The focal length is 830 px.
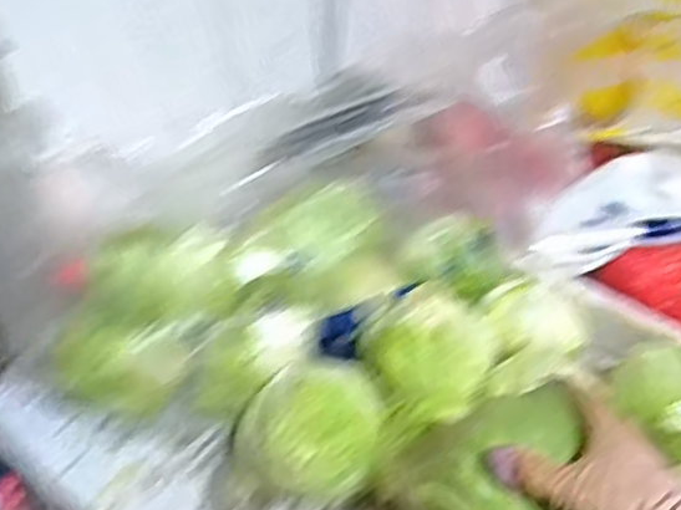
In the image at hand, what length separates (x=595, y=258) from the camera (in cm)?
80.4

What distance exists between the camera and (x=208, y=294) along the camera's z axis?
27.80 inches

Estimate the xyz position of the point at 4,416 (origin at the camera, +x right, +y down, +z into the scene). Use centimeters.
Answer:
(-28.9, 14.3, 79.0)

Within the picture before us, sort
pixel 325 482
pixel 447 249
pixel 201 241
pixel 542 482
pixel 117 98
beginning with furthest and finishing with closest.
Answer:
1. pixel 117 98
2. pixel 447 249
3. pixel 201 241
4. pixel 325 482
5. pixel 542 482

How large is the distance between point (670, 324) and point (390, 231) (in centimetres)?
28.3

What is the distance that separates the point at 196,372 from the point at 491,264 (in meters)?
0.290

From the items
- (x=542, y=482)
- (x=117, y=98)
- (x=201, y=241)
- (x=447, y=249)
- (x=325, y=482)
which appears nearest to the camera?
(x=542, y=482)

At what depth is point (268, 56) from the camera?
0.939 metres

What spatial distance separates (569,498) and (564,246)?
39.5cm

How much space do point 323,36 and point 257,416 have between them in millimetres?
473

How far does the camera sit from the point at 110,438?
0.764 meters

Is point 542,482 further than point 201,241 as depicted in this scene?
No

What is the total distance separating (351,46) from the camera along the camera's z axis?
0.988 metres

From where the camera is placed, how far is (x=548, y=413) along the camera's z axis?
0.533 metres

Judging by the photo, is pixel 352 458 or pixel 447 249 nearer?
pixel 352 458

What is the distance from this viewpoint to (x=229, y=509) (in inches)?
27.37

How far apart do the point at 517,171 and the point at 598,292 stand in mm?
144

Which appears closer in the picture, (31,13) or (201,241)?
(201,241)

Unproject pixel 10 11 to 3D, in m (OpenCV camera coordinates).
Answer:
(-0.284, -0.213, 0.806)

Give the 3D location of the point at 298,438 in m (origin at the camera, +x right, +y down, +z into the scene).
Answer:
(-0.030, 0.137, 0.629)

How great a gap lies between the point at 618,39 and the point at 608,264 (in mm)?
243

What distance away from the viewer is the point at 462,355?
72.6 cm

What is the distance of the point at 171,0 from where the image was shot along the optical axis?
0.851 metres
